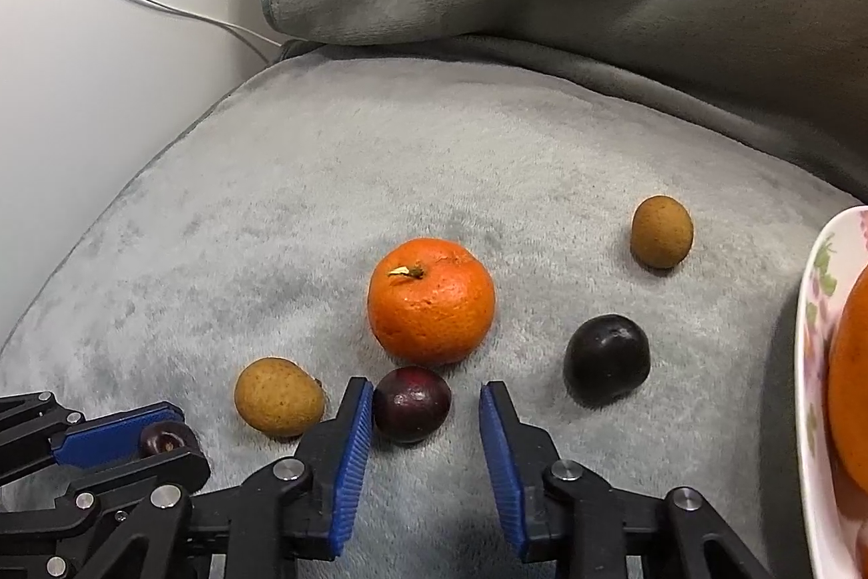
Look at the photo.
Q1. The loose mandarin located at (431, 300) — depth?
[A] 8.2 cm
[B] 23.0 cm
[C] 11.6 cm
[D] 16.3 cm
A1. [C] 11.6 cm

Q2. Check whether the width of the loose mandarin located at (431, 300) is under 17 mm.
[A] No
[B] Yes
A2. [A] No

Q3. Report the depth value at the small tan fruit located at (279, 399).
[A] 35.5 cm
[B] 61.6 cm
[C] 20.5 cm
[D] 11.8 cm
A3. [D] 11.8 cm

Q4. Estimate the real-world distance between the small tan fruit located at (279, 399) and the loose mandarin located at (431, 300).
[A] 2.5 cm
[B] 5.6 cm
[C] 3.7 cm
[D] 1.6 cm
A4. [B] 5.6 cm

